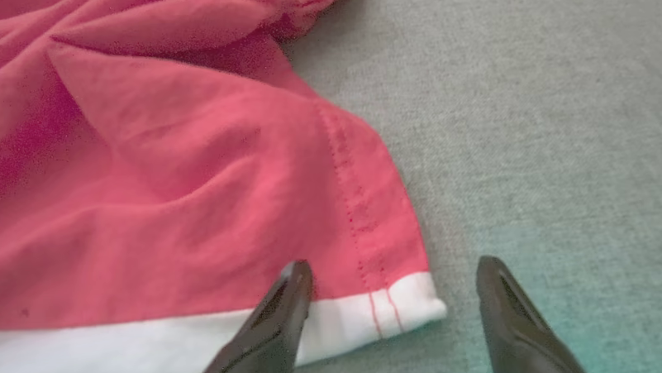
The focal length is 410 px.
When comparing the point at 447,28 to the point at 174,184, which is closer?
the point at 174,184

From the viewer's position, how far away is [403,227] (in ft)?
0.365

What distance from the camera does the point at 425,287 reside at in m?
0.102

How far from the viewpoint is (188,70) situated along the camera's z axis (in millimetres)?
134

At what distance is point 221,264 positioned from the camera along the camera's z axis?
10.9 cm

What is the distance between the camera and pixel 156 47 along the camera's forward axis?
0.149m

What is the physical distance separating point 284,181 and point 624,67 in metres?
0.136

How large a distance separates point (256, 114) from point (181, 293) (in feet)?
0.173

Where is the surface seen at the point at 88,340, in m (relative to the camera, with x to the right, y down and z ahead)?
(-0.063, 0.040, 0.110)

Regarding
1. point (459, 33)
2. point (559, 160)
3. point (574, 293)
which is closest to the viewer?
point (574, 293)

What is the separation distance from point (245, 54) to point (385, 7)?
2.98 inches

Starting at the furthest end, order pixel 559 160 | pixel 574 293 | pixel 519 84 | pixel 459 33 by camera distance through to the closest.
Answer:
pixel 459 33 → pixel 519 84 → pixel 559 160 → pixel 574 293

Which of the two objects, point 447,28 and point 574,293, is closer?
point 574,293

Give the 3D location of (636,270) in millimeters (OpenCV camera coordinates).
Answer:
(83, 22, 99)

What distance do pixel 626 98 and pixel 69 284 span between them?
0.613ft

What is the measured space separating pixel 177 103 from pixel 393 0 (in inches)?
4.95

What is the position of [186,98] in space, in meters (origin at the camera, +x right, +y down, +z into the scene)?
(-0.042, -0.025, 0.130)

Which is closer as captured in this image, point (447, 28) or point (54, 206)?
point (54, 206)

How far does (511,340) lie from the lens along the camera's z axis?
7.3 cm

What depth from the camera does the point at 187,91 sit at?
131 mm

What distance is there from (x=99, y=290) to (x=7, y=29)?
109 mm

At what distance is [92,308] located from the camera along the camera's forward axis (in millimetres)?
114

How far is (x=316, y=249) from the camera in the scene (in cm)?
11.1
